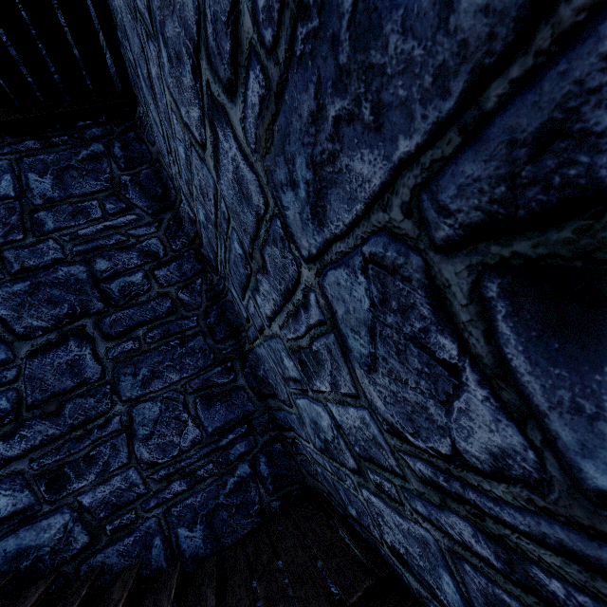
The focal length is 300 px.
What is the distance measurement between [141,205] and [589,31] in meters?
5.07

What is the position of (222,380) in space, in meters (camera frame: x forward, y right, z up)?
(4.20, -1.12, -1.07)

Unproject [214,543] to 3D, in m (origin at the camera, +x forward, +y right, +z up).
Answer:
(3.72, -1.09, -2.95)

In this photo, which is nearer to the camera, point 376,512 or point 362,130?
point 362,130

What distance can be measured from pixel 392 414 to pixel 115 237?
4.49m

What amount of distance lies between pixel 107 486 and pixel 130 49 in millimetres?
4841

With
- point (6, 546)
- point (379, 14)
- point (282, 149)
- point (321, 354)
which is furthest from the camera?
point (6, 546)

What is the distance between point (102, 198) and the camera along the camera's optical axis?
4.37 metres

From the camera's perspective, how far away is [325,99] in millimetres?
858

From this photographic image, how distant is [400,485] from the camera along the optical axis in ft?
4.94

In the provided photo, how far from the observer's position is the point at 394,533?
6.27 feet

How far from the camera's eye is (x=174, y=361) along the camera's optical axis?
4098mm

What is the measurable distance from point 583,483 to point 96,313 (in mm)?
4722

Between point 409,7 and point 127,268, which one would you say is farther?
point 127,268

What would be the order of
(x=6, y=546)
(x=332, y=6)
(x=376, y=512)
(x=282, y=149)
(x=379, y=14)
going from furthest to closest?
(x=6, y=546), (x=376, y=512), (x=282, y=149), (x=332, y=6), (x=379, y=14)

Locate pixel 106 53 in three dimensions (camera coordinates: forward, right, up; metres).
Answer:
(4.66, -3.02, 3.84)

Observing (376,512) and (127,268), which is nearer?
(376,512)

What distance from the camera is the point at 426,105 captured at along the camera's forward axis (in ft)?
2.00

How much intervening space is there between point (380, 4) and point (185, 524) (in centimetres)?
478

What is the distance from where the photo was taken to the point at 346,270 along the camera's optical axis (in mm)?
1135

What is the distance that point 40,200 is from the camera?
4.15 meters

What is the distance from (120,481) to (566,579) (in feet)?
14.0

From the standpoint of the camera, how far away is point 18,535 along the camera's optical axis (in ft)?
10.8
